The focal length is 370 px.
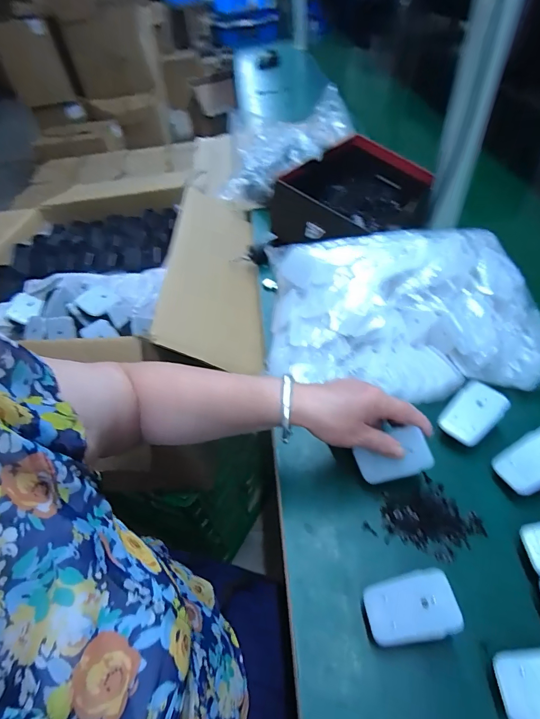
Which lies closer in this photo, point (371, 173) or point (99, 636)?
point (99, 636)

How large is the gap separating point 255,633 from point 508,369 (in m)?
0.43

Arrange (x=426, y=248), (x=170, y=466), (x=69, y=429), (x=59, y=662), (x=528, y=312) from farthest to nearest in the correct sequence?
(x=170, y=466), (x=426, y=248), (x=528, y=312), (x=69, y=429), (x=59, y=662)

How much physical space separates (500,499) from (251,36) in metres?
2.67

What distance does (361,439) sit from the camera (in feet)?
1.08

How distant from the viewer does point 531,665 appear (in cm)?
22.7

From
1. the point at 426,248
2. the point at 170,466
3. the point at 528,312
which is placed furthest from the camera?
the point at 170,466

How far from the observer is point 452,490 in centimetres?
37.0

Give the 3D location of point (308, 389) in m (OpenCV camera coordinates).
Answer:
(0.037, 0.032, 0.339)

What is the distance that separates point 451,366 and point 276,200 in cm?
56.8

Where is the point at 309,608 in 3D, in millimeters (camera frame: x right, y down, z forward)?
(36, 223, 290)

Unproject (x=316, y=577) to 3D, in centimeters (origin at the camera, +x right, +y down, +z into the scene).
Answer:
(4.4, 20.6, 31.2)

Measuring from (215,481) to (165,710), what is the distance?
2.058 ft

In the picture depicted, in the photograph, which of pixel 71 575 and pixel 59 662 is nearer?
pixel 59 662

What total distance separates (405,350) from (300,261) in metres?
0.20

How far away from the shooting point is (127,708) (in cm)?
18.1

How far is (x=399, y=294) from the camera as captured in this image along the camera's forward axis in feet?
1.62

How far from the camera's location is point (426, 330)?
1.591ft

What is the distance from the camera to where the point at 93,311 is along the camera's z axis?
1.995 ft

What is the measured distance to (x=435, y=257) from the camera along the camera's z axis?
49.6cm

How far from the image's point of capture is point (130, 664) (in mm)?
191

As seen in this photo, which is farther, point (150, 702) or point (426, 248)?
point (426, 248)

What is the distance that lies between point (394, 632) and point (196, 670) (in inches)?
6.71
